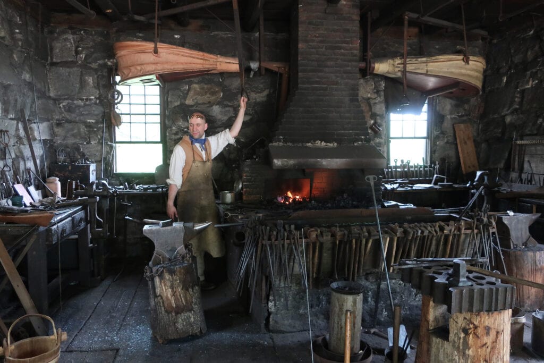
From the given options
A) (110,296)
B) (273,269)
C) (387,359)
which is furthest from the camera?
(110,296)

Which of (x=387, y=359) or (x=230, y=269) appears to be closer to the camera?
(x=387, y=359)

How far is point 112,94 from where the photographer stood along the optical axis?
573 cm

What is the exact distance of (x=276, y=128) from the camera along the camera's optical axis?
5.17 meters

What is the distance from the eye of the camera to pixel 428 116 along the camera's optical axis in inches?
273

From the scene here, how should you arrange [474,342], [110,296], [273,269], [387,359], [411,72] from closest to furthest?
[474,342]
[387,359]
[273,269]
[110,296]
[411,72]

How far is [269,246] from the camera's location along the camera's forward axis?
11.9ft

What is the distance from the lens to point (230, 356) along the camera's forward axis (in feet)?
11.1

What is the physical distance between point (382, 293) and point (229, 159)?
2.98 meters

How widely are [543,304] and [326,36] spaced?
149 inches

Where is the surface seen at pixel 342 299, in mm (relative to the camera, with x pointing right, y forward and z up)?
(540, 3250, -904)

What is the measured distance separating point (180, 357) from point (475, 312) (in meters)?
2.23

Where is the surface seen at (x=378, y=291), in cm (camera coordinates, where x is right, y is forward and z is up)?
(96, 381, -99)

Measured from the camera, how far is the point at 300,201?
531cm

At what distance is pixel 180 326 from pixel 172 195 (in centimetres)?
144

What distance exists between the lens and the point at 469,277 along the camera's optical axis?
2.40m

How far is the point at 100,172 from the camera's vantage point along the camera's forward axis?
235 inches

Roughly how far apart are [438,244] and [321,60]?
8.46 feet

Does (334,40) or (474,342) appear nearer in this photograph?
(474,342)

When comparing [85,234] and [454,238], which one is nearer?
[454,238]

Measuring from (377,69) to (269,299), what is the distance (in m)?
3.77

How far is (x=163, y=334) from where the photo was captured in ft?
11.6

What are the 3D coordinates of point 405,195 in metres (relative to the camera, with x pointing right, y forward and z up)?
(2.09, 6.62, -0.22)
